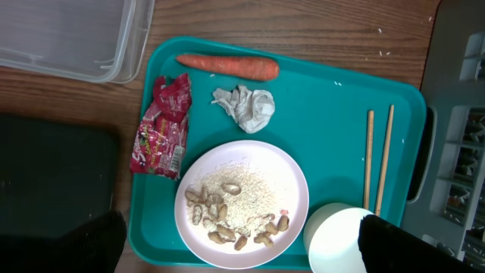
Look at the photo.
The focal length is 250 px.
**Question:** For a vector drawn from the orange carrot to the red wrapper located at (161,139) in image coordinates, does its horizontal component point left or right?
**Answer:** left

**Question:** Which side of the orange carrot, right or left, should a spoon go if it must sit between the orange carrot and the red wrapper in the picture?
**Answer:** left

**Question:** If the robot grabbed at the view's centre and missed the white bowl located at (344,256), on which side of the white bowl located at (344,256) did that attempt land, left or right?
**Answer:** left

**Question:** Someone sees this photo directly on a screen. Which half, right or left, should they look at to find the part of the white bowl located at (344,256)?
**Answer:** right

